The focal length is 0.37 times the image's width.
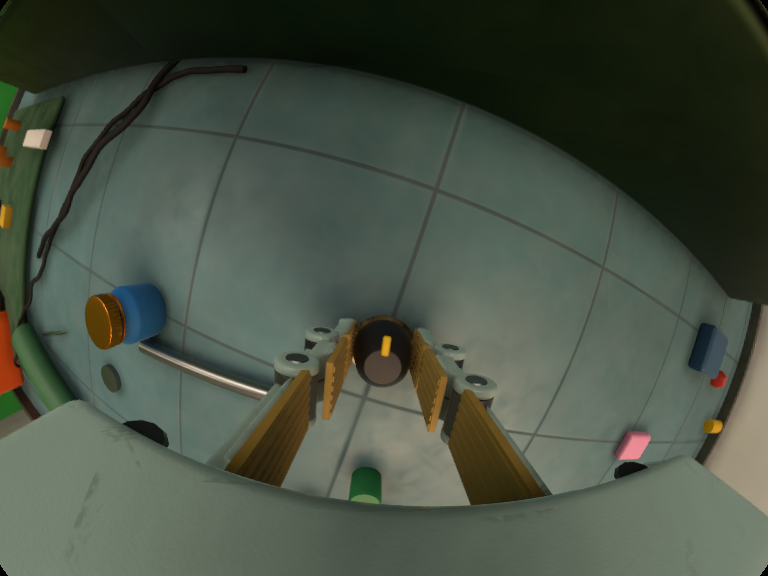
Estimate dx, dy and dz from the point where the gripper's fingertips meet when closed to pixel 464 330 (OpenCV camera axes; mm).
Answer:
(66, -12, 29)

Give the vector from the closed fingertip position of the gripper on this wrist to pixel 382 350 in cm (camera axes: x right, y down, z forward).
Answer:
(0.0, -0.8, -2.2)

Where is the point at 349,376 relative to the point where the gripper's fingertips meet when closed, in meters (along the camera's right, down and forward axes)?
(-0.028, 0.027, 0.033)

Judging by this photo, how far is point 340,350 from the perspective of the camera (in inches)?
5.70

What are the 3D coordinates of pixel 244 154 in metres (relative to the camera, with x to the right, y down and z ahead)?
(-0.120, -0.114, 0.206)

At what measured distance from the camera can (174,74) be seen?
0.185 metres

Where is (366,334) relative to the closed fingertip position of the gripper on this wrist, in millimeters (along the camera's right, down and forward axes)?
(-12, -14, 2)

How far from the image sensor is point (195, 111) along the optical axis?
199 millimetres

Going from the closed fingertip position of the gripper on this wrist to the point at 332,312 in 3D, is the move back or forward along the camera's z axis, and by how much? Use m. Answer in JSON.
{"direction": "forward", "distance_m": 0.027}

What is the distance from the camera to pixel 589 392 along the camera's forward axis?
0.233 m

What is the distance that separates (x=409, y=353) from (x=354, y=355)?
0.038m

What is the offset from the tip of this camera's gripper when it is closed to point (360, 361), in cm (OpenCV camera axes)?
(-1.5, 0.2, -1.3)

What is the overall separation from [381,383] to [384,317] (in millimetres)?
54

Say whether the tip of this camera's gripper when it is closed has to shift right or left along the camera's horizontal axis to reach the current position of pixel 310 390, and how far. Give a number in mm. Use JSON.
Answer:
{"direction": "left", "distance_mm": 32}

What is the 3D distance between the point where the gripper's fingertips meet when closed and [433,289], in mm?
65

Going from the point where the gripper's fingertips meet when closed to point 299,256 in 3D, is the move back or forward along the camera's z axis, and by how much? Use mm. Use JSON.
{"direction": "forward", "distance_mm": 22}

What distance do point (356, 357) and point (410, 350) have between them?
0.039 meters

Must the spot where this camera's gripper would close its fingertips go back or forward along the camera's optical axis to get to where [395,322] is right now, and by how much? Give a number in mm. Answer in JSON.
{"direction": "forward", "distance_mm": 22}

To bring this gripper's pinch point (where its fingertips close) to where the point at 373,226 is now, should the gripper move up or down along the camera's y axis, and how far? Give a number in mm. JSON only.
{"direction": "up", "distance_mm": 93}

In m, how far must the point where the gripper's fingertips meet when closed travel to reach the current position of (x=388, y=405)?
0.066
